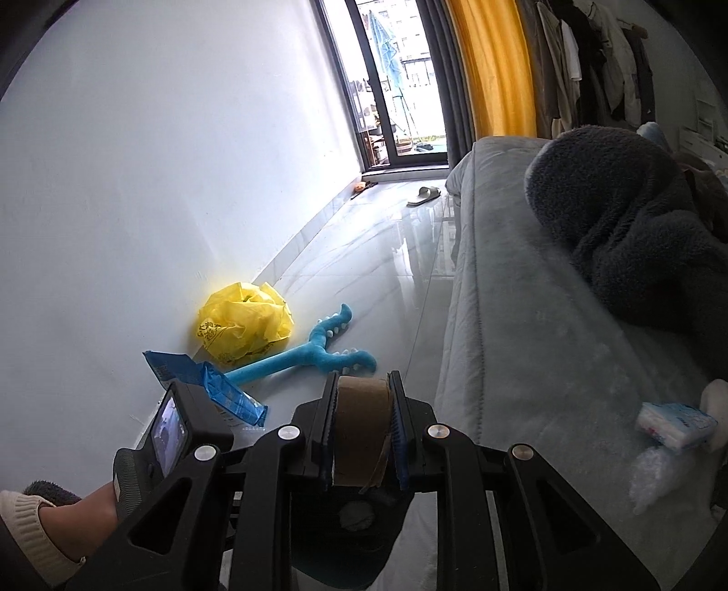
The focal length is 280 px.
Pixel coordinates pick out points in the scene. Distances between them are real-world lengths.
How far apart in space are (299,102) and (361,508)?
1.848 meters

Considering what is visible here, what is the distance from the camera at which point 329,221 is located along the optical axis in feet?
5.464

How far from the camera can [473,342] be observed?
239mm

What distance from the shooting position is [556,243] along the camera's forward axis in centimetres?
29.3

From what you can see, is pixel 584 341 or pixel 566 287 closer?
pixel 584 341

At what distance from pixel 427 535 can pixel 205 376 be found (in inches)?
22.06

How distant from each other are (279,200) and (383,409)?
1344 mm

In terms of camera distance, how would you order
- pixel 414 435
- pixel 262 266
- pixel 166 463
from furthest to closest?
pixel 262 266
pixel 166 463
pixel 414 435

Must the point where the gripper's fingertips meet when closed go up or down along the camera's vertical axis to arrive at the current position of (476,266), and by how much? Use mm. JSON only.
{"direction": "up", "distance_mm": 87}

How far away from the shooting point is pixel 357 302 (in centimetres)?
101.4

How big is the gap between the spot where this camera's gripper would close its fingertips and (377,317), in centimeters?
80.5

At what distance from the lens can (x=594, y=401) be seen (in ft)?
0.474

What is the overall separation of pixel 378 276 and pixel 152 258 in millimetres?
839

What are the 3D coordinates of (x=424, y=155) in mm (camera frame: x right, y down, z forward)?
(487, -1203, 1958)

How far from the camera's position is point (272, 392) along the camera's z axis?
2.602 feet

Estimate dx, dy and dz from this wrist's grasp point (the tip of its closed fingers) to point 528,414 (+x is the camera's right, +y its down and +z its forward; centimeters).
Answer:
(11.6, 4.0, 3.3)

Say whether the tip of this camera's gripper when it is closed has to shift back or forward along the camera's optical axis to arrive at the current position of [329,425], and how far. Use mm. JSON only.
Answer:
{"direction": "back", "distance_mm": 44}

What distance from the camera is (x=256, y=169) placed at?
108.9 cm

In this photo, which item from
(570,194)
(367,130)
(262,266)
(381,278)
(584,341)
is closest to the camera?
(584,341)

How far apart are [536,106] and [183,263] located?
6.609 ft

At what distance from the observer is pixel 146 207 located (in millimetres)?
643

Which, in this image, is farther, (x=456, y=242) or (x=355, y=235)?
(x=355, y=235)

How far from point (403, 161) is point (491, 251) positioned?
2.042 metres

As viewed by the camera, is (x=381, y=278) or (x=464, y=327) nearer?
(x=464, y=327)

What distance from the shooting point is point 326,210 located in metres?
1.630

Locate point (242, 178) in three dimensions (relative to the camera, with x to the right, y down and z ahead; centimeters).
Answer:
(-51.4, -54.3, 101.8)

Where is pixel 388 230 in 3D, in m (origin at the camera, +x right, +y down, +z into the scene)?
(0.125, -0.384, 1.374)
